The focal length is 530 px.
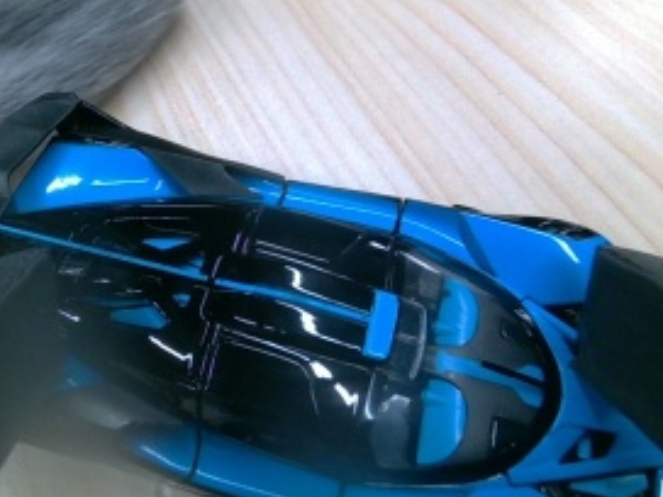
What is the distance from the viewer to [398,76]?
6.21 inches

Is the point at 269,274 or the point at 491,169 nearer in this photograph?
the point at 269,274

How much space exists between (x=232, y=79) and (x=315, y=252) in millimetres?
86

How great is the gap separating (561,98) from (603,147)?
1.9 centimetres

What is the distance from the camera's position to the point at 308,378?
8.5 cm

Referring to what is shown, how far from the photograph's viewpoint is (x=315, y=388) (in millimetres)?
85

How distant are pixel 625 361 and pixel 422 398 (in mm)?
29

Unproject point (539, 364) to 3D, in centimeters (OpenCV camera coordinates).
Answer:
(3.5, 2.0, 9.5)

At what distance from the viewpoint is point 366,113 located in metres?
0.15

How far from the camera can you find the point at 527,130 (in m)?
0.15

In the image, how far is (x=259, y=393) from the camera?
85 mm

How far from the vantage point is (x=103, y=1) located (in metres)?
0.15

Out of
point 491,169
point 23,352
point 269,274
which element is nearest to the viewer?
point 23,352

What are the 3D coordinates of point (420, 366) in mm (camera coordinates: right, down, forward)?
(14, 19, 90)

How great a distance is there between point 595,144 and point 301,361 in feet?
0.35

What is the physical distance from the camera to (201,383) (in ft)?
0.28

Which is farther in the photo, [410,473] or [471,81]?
[471,81]

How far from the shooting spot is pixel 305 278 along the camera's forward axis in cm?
9.1

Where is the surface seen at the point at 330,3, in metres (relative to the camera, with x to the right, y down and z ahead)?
(-0.001, -0.081, 0.173)

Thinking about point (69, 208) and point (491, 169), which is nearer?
point (69, 208)

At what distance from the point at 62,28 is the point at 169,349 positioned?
0.12 m

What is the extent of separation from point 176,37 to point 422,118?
83mm

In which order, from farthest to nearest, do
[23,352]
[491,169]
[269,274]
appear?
[491,169] → [269,274] → [23,352]
